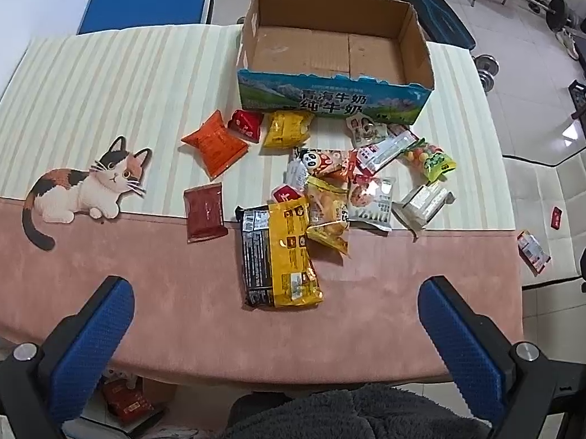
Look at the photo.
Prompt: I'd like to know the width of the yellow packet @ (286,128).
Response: Around 7.5 cm

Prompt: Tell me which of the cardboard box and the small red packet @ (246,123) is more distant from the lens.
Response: The cardboard box

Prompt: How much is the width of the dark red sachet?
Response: Around 6.0 cm

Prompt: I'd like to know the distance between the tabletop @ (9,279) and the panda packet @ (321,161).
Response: Around 60.5 cm

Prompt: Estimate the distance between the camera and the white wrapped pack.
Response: Around 56.8 cm

